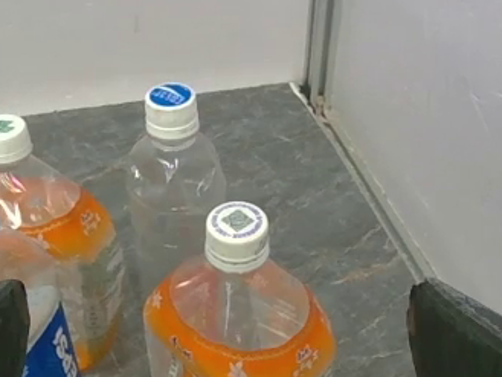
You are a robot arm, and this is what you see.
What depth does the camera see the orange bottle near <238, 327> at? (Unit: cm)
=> 32.3 cm.
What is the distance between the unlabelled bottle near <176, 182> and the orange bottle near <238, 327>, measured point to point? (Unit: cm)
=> 11.0 cm.
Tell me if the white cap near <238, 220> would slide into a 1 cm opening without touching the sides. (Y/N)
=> N.
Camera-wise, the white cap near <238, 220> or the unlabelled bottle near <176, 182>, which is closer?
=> The white cap.
